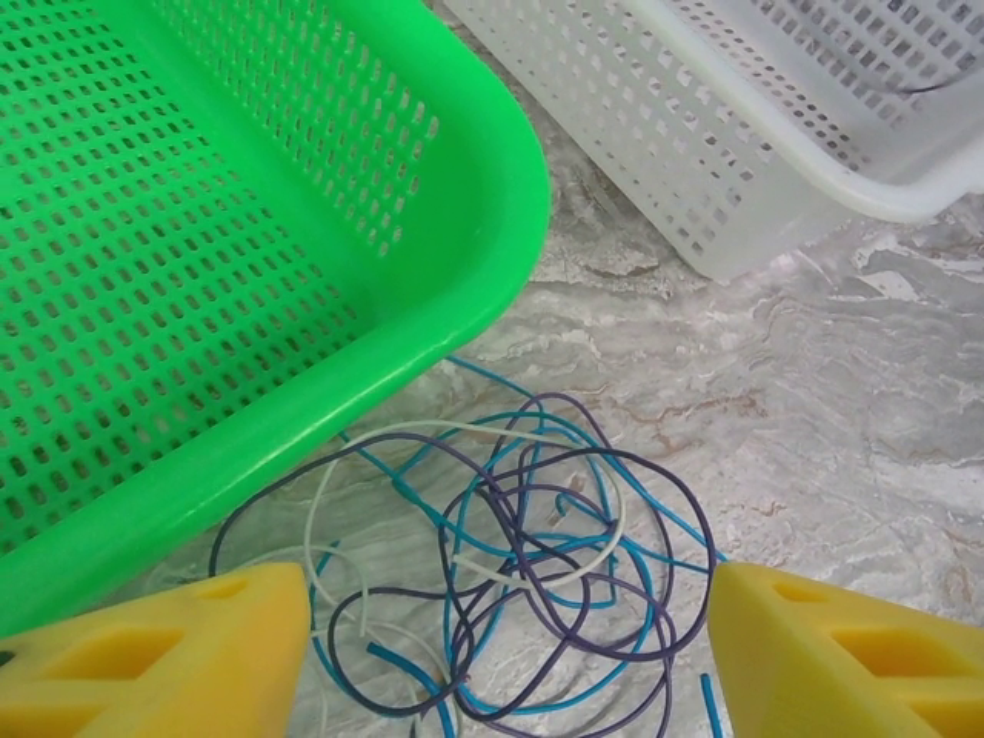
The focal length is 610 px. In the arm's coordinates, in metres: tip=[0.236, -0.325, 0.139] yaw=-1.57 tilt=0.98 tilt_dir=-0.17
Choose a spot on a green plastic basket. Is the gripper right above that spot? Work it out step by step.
Green plastic basket: pixel (271, 203)
Going straight down, the gripper lands at: (416, 655)
Error right in the picture ≈ -0.075 m
Error up in the picture ≈ 0.170 m
Picture right, in the arm's axes = (cos(yaw), sin(yaw)) = (cos(-1.57), sin(-1.57)) = (0.001, -1.000)
Picture up, in the arm's axes = (-sin(yaw), cos(yaw)) = (1.000, 0.001)
Move = error right · picture right + error up · picture up = -0.075 · (0.001, -1.000) + 0.170 · (1.000, 0.001) = (0.170, 0.075) m
New position = tip + move = (0.236, -0.325) + (0.170, 0.075) = (0.406, -0.250) m
Length of the move = √(0.170² + 0.075²) = 0.186 m
Lined up (within 0.02 m)? 0.186 ≥ 0.02, so no
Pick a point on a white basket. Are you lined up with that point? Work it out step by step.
White basket: pixel (735, 116)
Going straight down, the gripper lands at: (416, 655)
Error right in the picture ≈ 0.087 m
Error up in the picture ≈ 0.166 m
Picture right, in the arm's axes = (cos(yaw), sin(yaw)) = (cos(-1.57), sin(-1.57)) = (0.001, -1.000)
Picture up, in the arm's axes = (-sin(yaw), cos(yaw)) = (1.000, 0.001)
Move = error right · picture right + error up · picture up = 0.087 · (0.001, -1.000) + 0.166 · (1.000, 0.001) = (0.166, -0.087) m
New position = tip + move = (0.236, -0.325) + (0.166, -0.087) = (0.402, -0.412) m
Length of the move = √(0.166² + (-0.087)²) = 0.187 m
Lined up (within 0.02 m)? 0.187 ≥ 0.02, so no
